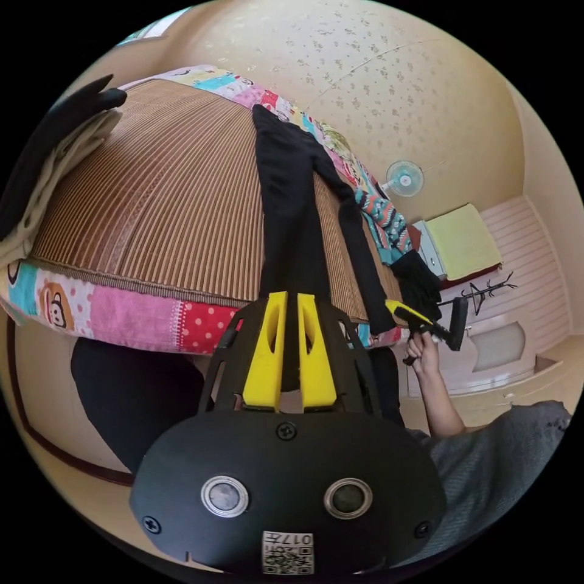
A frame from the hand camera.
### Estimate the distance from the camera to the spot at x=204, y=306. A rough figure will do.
24 centimetres.

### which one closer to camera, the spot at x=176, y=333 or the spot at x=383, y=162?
The spot at x=176, y=333.

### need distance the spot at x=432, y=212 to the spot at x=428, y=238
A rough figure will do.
55 centimetres.

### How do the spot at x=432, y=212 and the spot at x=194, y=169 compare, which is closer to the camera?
The spot at x=194, y=169.

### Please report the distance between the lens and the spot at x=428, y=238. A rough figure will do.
210 centimetres.

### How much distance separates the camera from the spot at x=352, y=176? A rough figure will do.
111 centimetres.

